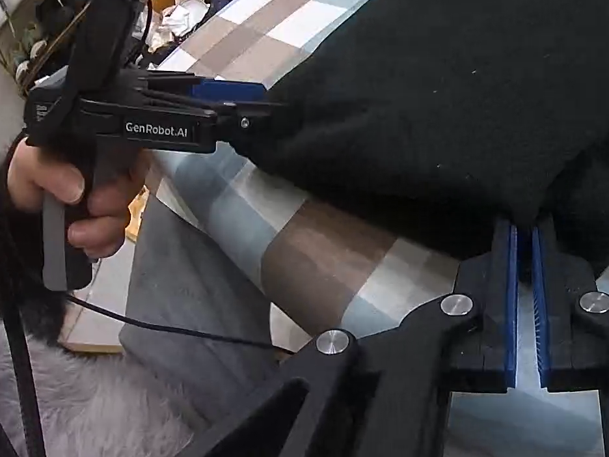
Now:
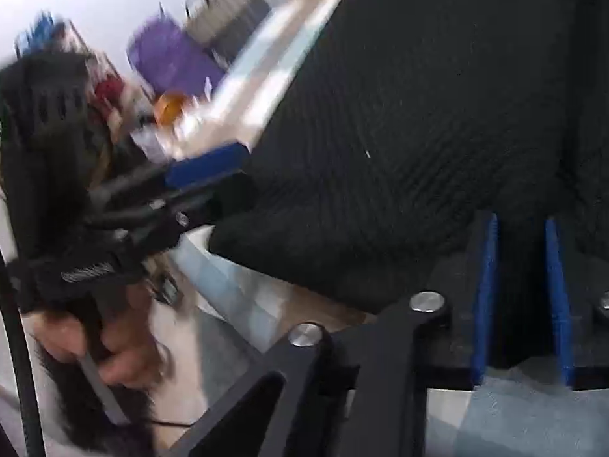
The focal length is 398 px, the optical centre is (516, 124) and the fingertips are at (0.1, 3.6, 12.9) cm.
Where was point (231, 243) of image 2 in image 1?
[261, 153]
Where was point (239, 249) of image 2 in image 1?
[268, 159]
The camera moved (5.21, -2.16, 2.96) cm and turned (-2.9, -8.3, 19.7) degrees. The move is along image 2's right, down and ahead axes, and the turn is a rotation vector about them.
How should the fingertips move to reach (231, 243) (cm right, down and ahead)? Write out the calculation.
Match in image 1: (261, 153)
Lens distortion: too large to triangulate
Depth ≈ 16.3 cm
Right of the camera ≈ -15.0 cm
Down from the camera ≈ 6.3 cm
From the fingertips = (right, down, depth) − fingertips = (-15.0, 6.3, 16.3) − (0.1, 3.6, 12.9) = (-15.1, 2.7, 3.4) cm
Between the fingers? no
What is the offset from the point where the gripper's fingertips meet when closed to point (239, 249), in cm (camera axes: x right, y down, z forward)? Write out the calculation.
Match in image 1: (268, 159)
Lens distortion: too large to triangulate
Depth ≈ 15.9 cm
Right of the camera ≈ -14.1 cm
Down from the camera ≈ 6.3 cm
From the fingertips = (right, down, depth) − fingertips = (-14.1, 6.3, 15.9) − (0.1, 3.6, 12.9) = (-14.2, 2.7, 3.0) cm
Between the fingers? no
